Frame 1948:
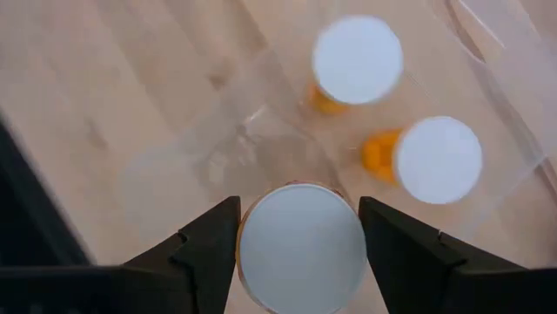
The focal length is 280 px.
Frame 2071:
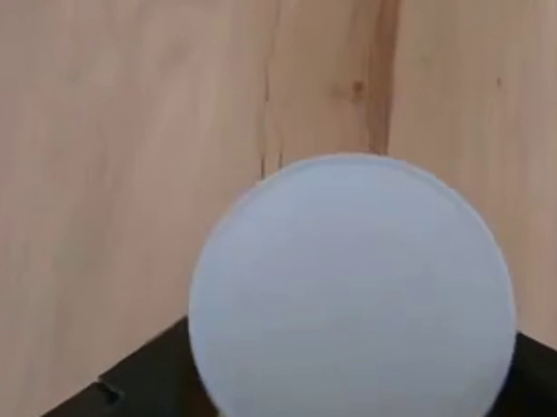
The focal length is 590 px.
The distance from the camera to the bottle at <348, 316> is 7.8 cm.
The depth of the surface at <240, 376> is 7.8 cm.
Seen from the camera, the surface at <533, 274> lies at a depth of 15.5 cm.
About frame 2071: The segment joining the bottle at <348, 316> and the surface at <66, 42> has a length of 12.5 cm.
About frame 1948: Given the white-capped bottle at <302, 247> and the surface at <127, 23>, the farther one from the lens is the surface at <127, 23>.
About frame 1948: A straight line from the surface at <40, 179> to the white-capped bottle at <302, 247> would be 22.5 cm long.
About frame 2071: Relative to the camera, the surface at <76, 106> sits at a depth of 16.0 cm.
